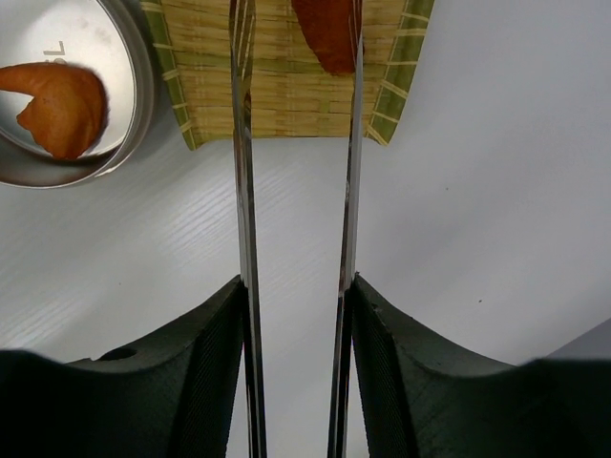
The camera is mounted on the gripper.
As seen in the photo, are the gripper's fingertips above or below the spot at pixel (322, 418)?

above

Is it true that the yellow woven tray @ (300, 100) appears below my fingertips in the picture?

no

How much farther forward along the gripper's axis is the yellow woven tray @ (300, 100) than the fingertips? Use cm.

12.8 cm

